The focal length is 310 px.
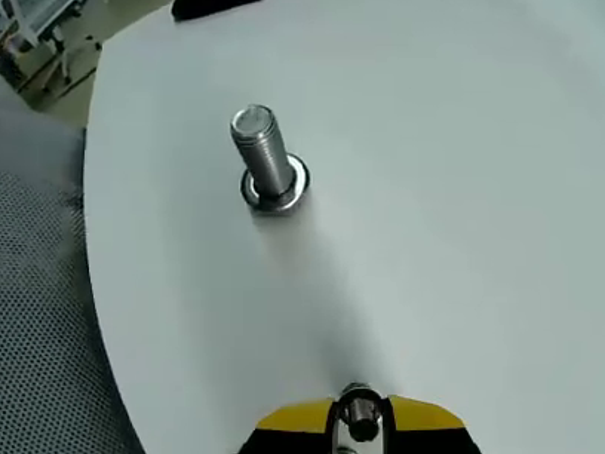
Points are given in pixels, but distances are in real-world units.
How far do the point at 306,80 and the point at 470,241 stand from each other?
15.7cm

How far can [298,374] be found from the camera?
0.471 ft

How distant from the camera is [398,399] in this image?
9.1 cm

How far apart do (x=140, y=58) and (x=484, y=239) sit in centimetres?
35.3

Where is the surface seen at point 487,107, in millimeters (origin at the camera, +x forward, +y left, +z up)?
(188, -130, 92)

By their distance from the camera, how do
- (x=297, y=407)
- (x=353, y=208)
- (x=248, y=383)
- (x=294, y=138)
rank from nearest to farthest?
(x=297, y=407)
(x=248, y=383)
(x=353, y=208)
(x=294, y=138)

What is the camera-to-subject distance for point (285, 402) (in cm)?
13.9

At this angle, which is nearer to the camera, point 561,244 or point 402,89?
point 561,244

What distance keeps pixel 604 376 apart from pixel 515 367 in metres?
0.08

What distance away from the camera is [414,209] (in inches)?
6.55

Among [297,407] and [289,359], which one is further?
[289,359]

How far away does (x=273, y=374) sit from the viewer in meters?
0.14

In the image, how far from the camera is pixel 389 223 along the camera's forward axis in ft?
0.54

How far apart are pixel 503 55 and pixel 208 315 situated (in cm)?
31.1

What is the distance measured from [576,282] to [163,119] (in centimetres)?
31.2

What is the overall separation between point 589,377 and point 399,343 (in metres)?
0.13

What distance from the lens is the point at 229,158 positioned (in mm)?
195

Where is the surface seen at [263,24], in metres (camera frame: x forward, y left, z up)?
(0.251, 0.044, 0.192)

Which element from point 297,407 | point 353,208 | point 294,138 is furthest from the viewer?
point 294,138

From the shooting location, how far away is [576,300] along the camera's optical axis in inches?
5.23

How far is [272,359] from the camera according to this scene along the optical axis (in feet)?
0.49

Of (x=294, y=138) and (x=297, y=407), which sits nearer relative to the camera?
(x=297, y=407)

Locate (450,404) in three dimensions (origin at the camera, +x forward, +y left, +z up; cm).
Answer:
(12.7, -7.3, -8.9)
